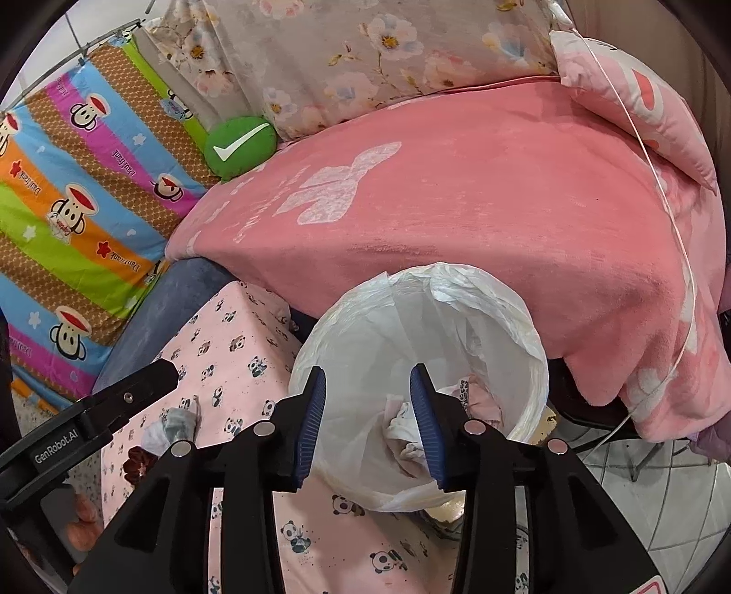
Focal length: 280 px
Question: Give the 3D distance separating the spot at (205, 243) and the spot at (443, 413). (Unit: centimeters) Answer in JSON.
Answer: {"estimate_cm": 82.9}

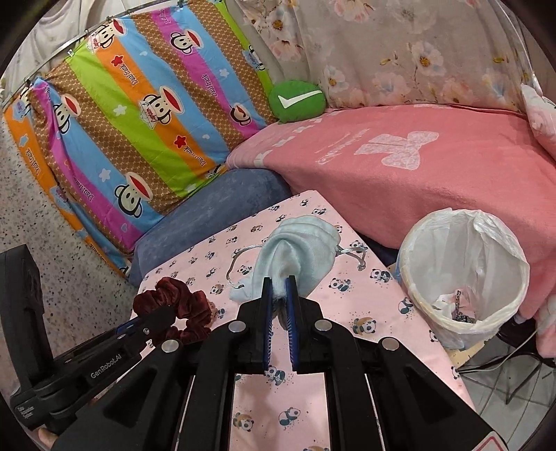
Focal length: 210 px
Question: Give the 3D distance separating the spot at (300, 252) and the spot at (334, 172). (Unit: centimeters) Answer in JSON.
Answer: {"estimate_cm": 50.1}

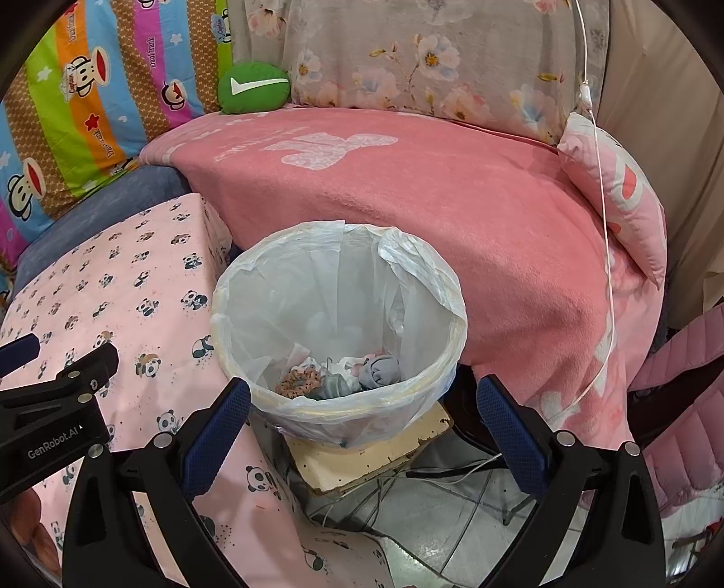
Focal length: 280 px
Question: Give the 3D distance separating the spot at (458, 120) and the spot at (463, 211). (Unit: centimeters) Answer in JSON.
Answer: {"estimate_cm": 66.8}

